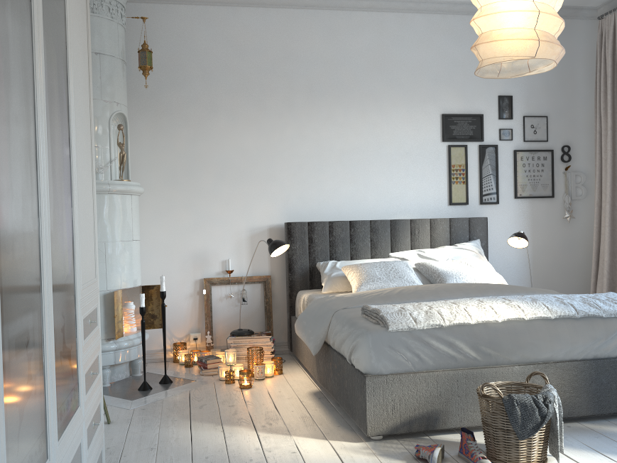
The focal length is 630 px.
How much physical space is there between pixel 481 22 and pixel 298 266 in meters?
2.85

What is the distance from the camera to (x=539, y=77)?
546 centimetres

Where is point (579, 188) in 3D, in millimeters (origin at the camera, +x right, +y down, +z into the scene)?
(2365, -375, 5535)

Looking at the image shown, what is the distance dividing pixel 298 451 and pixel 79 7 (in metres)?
2.04

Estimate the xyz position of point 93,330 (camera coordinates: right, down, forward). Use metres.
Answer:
(-0.82, 0.38, 2.37)

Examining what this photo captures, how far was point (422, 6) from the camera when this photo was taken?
517 cm

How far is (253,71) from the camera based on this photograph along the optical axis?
4.98m

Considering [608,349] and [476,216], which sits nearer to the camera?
[608,349]

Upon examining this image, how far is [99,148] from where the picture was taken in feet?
13.5

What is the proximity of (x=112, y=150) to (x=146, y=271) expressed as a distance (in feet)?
3.29

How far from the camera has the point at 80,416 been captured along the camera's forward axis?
6.65 feet

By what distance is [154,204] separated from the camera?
15.9 ft

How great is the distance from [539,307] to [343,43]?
2.88 meters

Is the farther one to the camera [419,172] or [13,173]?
[419,172]

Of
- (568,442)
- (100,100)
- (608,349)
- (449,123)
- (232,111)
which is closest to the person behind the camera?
(568,442)

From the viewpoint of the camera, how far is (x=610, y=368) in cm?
313

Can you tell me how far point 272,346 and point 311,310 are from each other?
2.34ft

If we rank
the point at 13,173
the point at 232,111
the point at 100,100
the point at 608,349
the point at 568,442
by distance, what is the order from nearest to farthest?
1. the point at 13,173
2. the point at 568,442
3. the point at 608,349
4. the point at 100,100
5. the point at 232,111

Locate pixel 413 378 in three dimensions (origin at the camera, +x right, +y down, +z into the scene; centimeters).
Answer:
(49, 69, 293)

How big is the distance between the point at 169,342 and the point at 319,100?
2.25m

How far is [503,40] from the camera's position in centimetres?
225

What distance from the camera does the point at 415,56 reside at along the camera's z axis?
17.2ft

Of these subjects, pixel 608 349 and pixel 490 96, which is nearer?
pixel 608 349
